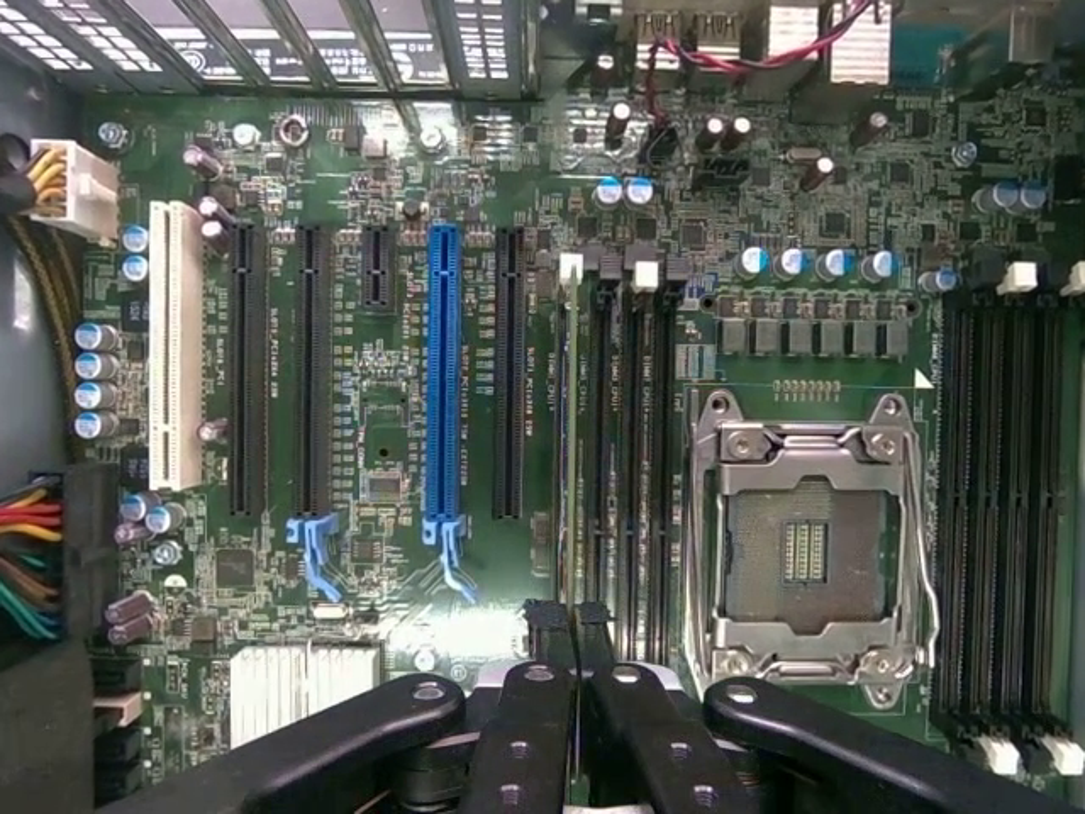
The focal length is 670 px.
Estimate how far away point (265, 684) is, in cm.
20.6
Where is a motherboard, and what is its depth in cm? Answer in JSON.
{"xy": [573, 348], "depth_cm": 21.2}
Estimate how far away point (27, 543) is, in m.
0.184
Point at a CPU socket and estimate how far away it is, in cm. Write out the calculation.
Position in the image: (807, 575)
Edges: (808, 682), (816, 422)
Apparent size = sqrt((816 - 808)^2 + (682 - 422)^2) = 260 px
Real size: about 8.4 cm
Depth = focal length * real size / apparent size = 670 * 8.4 / 260 = 21.6 cm
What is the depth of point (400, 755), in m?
0.088
